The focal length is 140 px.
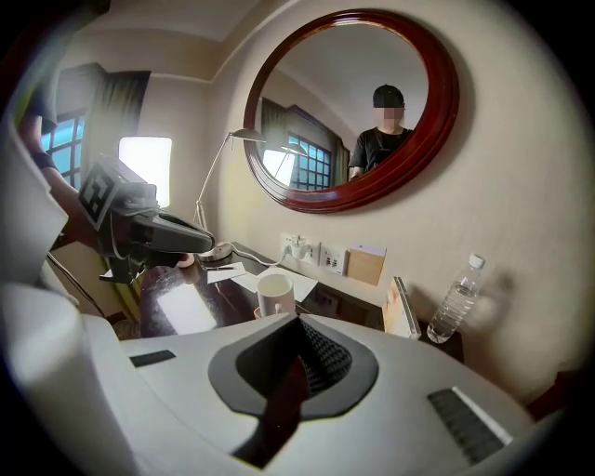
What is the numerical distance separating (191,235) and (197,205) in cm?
61.3

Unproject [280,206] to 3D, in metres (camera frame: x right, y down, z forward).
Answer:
(-0.077, -0.133, 0.543)

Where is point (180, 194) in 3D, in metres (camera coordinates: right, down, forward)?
(-0.889, -0.341, 0.836)

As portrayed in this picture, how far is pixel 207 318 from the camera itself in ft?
1.016

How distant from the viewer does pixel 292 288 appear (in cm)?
29.2

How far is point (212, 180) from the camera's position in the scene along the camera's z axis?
0.997 metres

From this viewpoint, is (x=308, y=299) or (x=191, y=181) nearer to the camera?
(x=308, y=299)

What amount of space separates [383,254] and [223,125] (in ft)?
3.743

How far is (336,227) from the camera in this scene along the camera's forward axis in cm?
40.7

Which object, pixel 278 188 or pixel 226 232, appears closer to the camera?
pixel 278 188

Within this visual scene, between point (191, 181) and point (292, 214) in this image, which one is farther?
point (191, 181)

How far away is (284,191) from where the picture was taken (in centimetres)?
47.6

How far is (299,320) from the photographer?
0.100 meters

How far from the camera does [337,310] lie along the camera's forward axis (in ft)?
1.167

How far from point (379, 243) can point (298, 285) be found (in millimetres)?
284

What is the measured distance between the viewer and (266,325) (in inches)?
3.47

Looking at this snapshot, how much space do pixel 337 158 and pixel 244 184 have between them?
21.07 inches

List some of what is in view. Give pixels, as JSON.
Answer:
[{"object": "cup", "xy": [275, 294]}]
